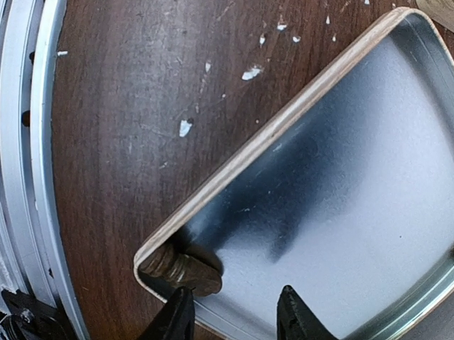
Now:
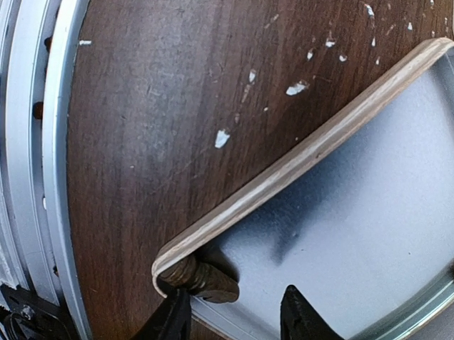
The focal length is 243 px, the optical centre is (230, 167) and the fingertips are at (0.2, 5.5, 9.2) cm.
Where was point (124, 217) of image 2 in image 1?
[105, 211]
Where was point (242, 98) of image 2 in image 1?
[200, 87]
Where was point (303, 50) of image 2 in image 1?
[255, 36]
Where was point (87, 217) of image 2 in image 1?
[73, 215]
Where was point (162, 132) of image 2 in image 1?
[131, 127]
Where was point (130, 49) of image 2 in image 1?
[100, 54]
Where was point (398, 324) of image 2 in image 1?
[402, 314]
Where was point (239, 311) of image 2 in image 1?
[228, 306]
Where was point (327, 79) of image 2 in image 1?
[282, 60]
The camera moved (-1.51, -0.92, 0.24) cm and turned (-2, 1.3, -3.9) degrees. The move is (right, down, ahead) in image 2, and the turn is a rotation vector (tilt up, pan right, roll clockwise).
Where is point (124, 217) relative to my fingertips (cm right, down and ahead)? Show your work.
Match in image 1: (105, 211)
Lens distortion: too large to triangulate
Depth by eye ≈ 9.9 cm
Right of the camera ≈ -4.7 cm
Down from the camera ≈ 2.2 cm
From the fingertips = (right, down, depth) - fingertips = (-4.7, 2.2, 9.9) - (0.2, 5.5, 9.2) = (-4.9, -3.3, 0.7) cm
Between the fingers? no
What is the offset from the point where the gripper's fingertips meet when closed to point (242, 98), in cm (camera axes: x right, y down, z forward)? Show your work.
Match in image 1: (200, 87)
Lens distortion: small
Without the rotation = (200, 87) rotated by (2, -1.3, 3.9) degrees = (200, 75)
Disparity in x = 200 - 242 = -42 px
Pixels from centre = 200 - 230 = -30 px
Depth = (focal length * move right - pixels from centre * move ahead) / disparity = (243 * (-1.51) - (-30) * 0.24) / (-42) = (-366.93 - (-7.2)) / (-42) = -359.73 / (-42) = 8.6 cm
Right of the camera = (x - centre x) * depth / focal length = (242 - 230) * 8.6 / 243 = 0.4 cm
Down from the camera = (y - centre y) * depth / focal length = (98 - 167) * 8.6 / 243 = -2.4 cm
From the fingertips = (right, down, depth) - fingertips = (0.4, -2.4, 8.6) - (0.2, 5.5, 9.2) = (0.2, -7.9, -0.6) cm
Between the fingers? no
